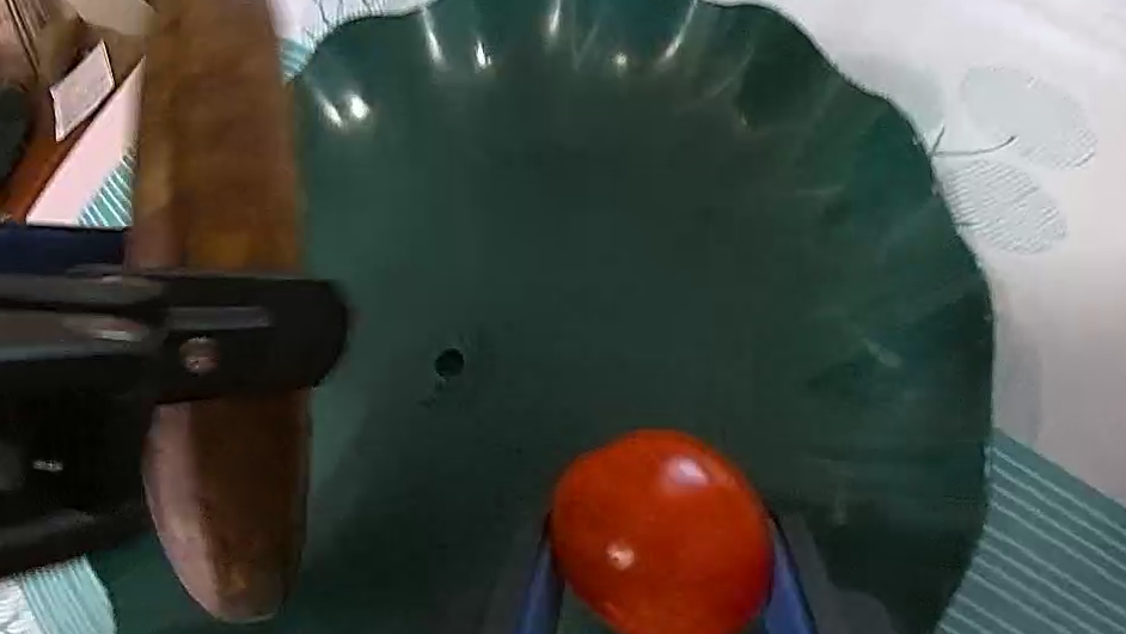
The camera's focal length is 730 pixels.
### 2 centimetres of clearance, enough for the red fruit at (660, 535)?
nope

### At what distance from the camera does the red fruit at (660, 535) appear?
4.1 inches

